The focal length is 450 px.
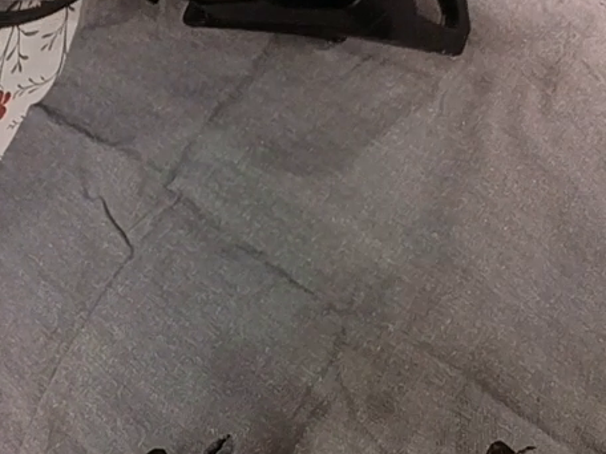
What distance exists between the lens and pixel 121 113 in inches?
7.87

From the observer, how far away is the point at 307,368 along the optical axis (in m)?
0.172

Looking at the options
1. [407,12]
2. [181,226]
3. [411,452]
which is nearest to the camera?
[407,12]

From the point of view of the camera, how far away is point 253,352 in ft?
0.569

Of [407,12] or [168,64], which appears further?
[168,64]

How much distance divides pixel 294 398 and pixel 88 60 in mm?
193

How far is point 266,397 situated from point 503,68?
0.191m

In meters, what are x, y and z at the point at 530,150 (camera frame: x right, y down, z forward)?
(0.107, -0.037, 0.193)

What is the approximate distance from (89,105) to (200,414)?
15.3 centimetres

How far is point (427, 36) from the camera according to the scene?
0.131m

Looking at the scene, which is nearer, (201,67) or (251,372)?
(251,372)

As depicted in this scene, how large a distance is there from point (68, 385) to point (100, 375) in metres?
0.017

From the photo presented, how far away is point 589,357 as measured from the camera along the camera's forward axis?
0.557 feet

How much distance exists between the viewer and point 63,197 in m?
0.190

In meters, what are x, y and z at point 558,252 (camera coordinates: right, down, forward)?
(0.115, 0.011, 0.181)

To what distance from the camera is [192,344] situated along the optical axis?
0.174 metres

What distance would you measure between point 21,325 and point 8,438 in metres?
0.055

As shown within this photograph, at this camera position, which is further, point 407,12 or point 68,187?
point 68,187

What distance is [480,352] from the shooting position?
0.172m

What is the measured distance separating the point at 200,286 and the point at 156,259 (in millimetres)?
22

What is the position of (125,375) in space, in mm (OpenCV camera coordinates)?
(-74, 61, 171)

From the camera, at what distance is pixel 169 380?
6.73 inches

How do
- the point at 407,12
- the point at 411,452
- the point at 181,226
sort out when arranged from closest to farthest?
the point at 407,12 → the point at 411,452 → the point at 181,226
